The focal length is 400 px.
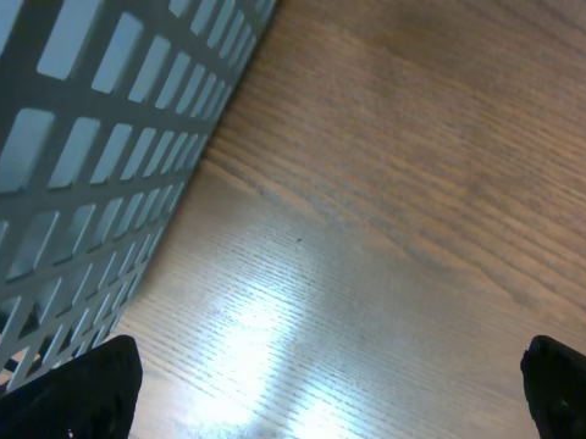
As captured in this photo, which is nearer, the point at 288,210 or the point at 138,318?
the point at 288,210

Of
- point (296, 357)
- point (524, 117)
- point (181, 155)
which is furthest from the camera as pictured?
point (296, 357)

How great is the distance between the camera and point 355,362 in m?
0.329

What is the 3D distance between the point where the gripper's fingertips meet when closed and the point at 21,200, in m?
0.107

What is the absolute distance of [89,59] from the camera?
0.420 feet

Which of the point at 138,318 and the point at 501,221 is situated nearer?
the point at 501,221

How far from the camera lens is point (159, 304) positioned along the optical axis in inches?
13.84

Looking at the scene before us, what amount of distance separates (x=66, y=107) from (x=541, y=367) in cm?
14.8

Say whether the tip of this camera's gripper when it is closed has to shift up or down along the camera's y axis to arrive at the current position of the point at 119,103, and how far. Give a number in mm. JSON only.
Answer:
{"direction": "up", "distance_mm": 78}

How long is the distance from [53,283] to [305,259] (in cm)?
18.7

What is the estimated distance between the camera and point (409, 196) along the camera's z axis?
30.9 centimetres

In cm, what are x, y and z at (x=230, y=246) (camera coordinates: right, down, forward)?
(-5.1, 2.3, 33.6)

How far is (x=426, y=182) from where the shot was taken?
0.305m

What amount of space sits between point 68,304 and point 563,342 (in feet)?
1.140

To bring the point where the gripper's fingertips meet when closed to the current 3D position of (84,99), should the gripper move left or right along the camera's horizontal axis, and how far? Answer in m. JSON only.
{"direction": "left", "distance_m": 0.075}

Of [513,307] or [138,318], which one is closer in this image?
[513,307]

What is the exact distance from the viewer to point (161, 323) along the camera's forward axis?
0.353 meters

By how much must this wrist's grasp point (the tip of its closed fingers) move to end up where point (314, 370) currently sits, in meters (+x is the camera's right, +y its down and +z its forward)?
(0.011, 0.094, 0.241)

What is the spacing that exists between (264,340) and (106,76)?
25.4cm

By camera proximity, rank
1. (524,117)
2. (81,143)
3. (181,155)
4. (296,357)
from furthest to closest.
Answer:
(296,357)
(524,117)
(181,155)
(81,143)

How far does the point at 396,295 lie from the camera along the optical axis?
0.318 metres

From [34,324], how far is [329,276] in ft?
0.665

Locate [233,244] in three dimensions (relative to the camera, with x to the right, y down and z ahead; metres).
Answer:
(-0.048, 0.021, 0.336)

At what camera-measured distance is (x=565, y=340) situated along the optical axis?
30.0 centimetres

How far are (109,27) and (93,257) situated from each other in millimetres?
118

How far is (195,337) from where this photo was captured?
0.350 metres

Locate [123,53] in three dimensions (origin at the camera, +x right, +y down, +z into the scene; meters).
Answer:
(-0.058, -0.058, 0.143)
